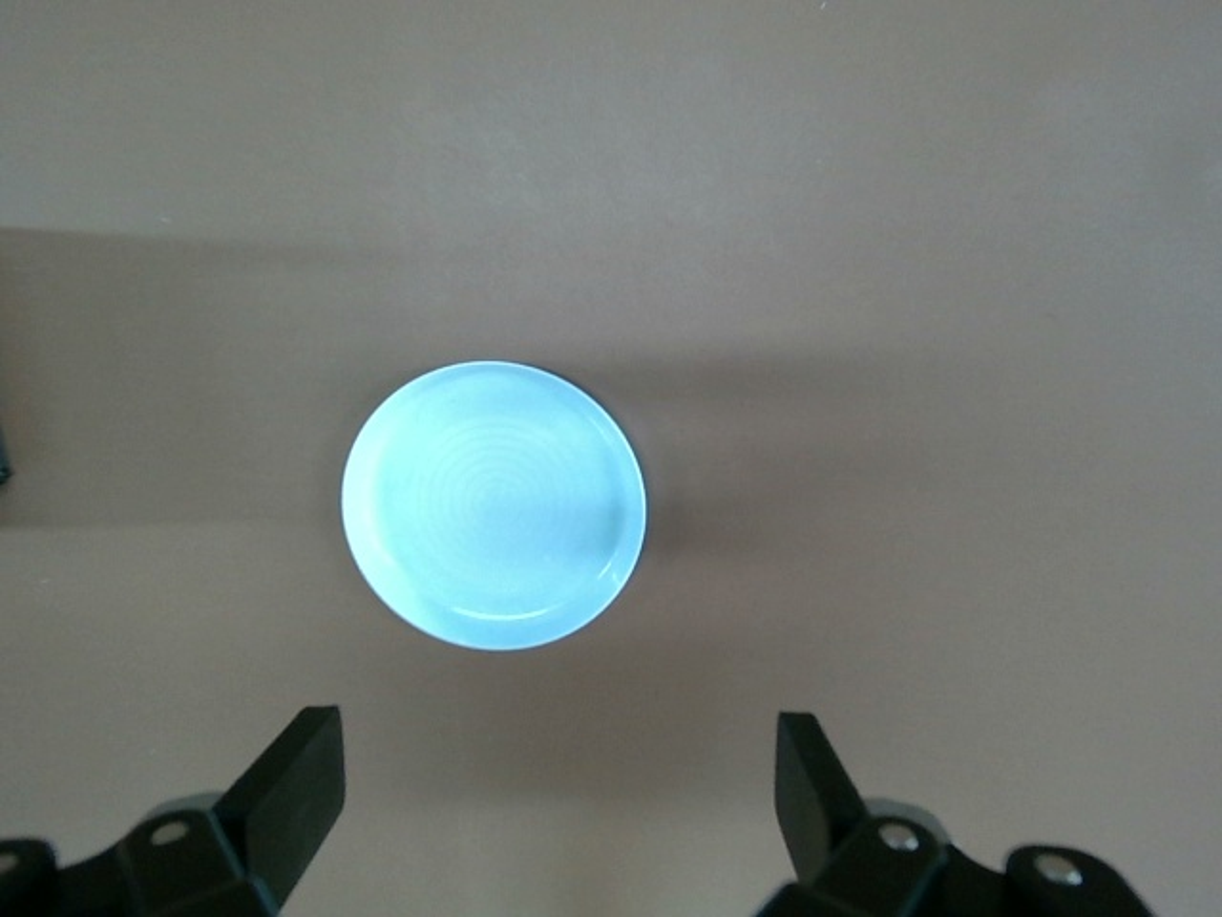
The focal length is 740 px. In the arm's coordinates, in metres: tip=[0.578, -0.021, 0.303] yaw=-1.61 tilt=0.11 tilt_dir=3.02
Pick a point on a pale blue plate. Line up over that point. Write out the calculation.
Pale blue plate: at (493, 488)
Where the gripper would land: (598, 450)
Error right in the picture ~ -0.066 m
Error up in the picture ~ -0.025 m
Picture right, in the arm's axes = (cos(yaw), sin(yaw)) = (cos(-1.61), sin(-1.61)) = (-0.039, -0.999)
Picture up, in the arm's axes = (-sin(yaw), cos(yaw)) = (0.999, -0.039)
Move = error right * picture right + error up * picture up = -0.066 * (-0.039, -0.999) + (-0.025) * (0.999, -0.039) = (-0.022, 0.067) m
New position = tip + move = (0.578, -0.021) + (-0.022, 0.067) = (0.556, 0.046) m
Distance to move = sqrt((-0.022)**2 + 0.067**2) = 0.071 m
Lined up to begin with (within 0.02 m)? 0.071 >= 0.02, so no
